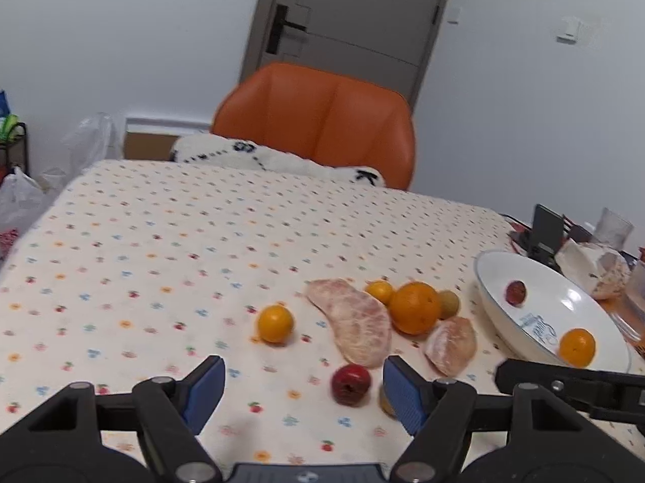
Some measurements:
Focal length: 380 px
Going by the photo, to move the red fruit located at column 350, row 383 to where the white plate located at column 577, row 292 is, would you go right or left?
Right.
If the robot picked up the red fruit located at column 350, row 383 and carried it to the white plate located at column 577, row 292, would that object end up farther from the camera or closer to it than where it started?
Farther.
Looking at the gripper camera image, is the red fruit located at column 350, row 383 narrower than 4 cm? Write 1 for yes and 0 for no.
1
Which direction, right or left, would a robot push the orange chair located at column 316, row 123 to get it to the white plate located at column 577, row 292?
Right.
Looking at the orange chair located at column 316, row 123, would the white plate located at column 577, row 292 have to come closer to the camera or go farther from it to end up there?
Farther.
